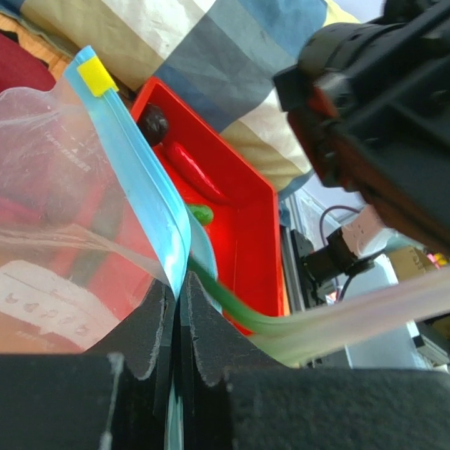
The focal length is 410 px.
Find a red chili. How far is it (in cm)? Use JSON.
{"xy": [180, 158], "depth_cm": 65.7}
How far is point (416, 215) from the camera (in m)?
0.134
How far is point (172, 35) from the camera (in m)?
0.600
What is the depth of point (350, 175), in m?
0.177
